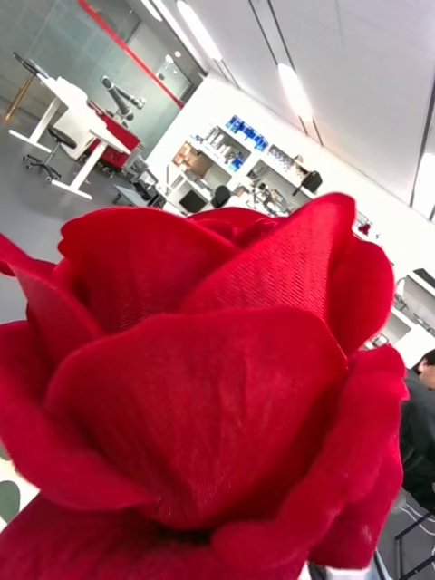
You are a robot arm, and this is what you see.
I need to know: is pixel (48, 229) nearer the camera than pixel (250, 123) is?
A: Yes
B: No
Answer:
A
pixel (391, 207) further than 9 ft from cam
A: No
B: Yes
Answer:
B
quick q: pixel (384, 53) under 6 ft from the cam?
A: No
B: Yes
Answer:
A
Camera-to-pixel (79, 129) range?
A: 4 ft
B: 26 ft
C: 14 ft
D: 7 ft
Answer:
C
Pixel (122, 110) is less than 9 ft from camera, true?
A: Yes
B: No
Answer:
B
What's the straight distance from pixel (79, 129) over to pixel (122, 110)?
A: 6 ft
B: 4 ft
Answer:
B
